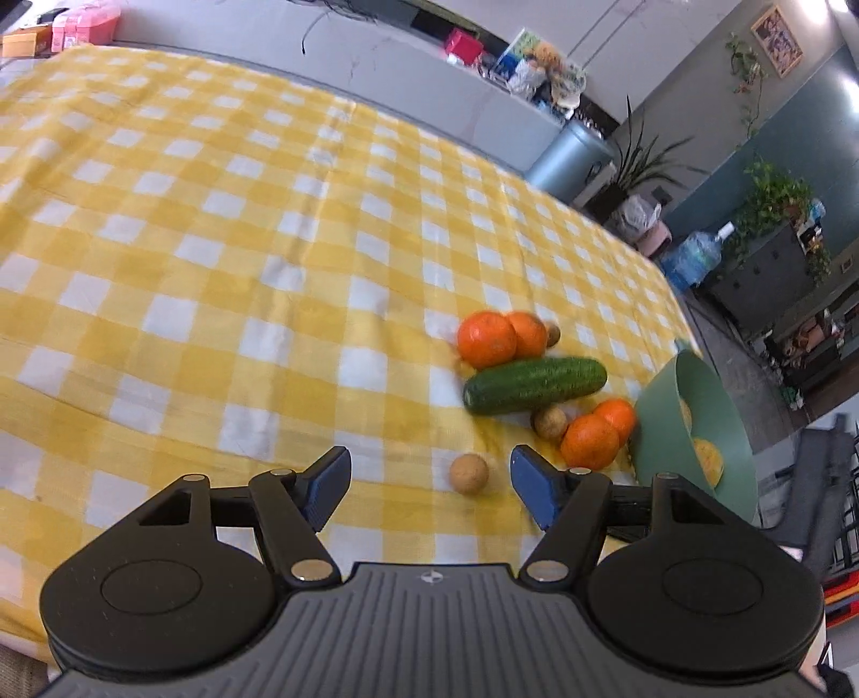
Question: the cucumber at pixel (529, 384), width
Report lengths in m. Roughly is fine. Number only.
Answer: 0.04

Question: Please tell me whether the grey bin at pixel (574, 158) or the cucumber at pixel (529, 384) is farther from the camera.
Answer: grey bin

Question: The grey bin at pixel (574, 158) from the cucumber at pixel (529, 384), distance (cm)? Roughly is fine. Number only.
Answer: 153

